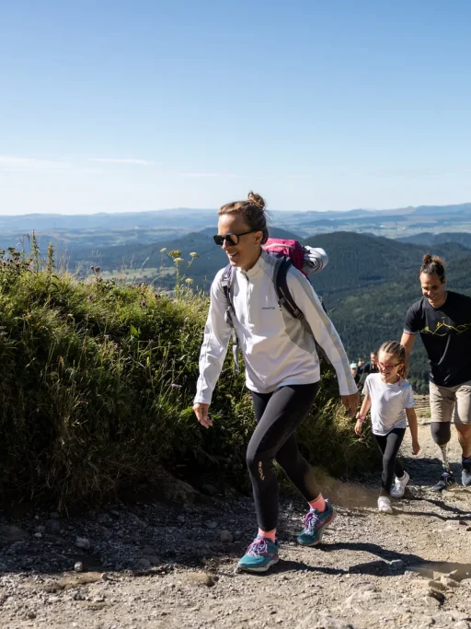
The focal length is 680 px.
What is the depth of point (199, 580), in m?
3.354
